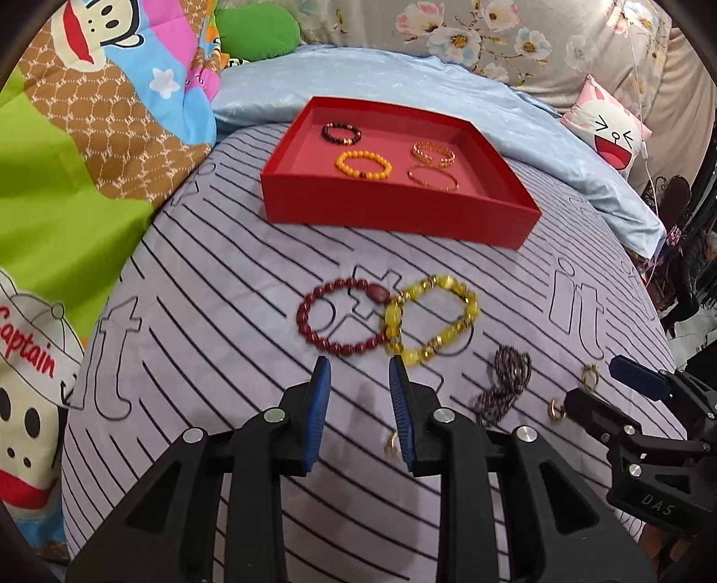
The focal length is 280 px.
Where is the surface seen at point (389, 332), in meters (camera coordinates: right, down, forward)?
(0.018, 0.025, 0.164)

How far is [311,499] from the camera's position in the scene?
112 millimetres

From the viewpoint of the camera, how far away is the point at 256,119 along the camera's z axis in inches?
13.37

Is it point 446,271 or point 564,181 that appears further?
point 564,181

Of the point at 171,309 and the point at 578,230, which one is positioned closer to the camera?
the point at 171,309

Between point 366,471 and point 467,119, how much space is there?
1.655 feet

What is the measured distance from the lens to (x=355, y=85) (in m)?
0.417

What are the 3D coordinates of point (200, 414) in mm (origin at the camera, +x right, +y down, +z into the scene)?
(-90, 70, 128)

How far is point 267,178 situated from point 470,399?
0.205m

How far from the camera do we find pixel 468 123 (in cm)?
33.5

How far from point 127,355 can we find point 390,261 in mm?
208

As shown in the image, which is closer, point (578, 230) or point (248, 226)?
point (248, 226)

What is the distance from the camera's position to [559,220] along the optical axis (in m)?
0.292

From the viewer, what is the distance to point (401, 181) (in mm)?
281

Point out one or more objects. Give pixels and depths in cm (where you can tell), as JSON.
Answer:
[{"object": "yellow bead bracelet", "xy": [448, 331]}, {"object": "cartoon quilt", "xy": [89, 134]}, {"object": "pink cushion", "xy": [609, 129]}, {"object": "red tray", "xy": [394, 219], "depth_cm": 21.7}, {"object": "dark purple bead necklace", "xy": [503, 386]}, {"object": "dark red bead bracelet", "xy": [311, 336]}]

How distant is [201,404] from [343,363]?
0.294ft

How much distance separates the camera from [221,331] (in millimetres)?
160

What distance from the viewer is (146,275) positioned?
0.570ft
